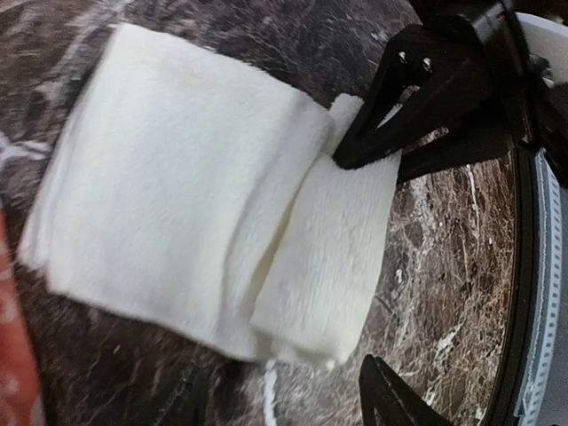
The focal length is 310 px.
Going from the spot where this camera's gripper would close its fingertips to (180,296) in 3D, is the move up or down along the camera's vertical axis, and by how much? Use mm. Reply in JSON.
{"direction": "up", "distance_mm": 18}

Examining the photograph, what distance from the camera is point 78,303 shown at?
11.5cm

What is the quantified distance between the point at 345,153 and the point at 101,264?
0.389 feet

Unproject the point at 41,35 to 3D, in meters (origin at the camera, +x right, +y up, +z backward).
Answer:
(-0.145, 0.110, -0.125)

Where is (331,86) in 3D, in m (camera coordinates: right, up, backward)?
(0.034, 0.080, -0.177)

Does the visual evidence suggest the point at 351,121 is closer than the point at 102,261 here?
No

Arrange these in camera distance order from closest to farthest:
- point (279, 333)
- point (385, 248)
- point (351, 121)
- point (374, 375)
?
1. point (374, 375)
2. point (279, 333)
3. point (351, 121)
4. point (385, 248)

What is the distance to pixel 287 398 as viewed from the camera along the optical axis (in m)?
0.136

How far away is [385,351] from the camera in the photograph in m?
0.157

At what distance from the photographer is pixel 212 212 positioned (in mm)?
128

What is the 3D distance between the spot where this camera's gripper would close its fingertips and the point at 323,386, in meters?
0.066

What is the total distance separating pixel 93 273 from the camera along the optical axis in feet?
0.375

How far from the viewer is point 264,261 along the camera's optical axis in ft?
0.417

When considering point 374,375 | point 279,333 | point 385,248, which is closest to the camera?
point 374,375

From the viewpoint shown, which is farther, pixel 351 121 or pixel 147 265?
pixel 351 121

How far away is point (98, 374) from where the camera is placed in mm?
111

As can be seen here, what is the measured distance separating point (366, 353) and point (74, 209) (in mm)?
164

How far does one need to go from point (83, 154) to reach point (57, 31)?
0.101 meters

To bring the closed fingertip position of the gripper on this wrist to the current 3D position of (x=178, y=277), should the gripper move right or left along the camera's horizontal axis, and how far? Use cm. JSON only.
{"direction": "left", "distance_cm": 4.4}

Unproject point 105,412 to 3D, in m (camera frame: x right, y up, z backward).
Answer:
(-0.082, -0.094, -0.108)

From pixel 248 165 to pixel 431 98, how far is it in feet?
0.271

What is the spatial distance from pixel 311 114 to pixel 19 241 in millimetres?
157

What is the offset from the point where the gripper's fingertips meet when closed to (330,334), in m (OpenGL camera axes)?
(0.019, 0.007, -0.020)

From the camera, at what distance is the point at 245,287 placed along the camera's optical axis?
12.6 cm

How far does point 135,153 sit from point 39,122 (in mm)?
67

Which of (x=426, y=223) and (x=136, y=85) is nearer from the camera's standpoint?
(x=136, y=85)

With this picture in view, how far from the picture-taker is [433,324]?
6.71 inches
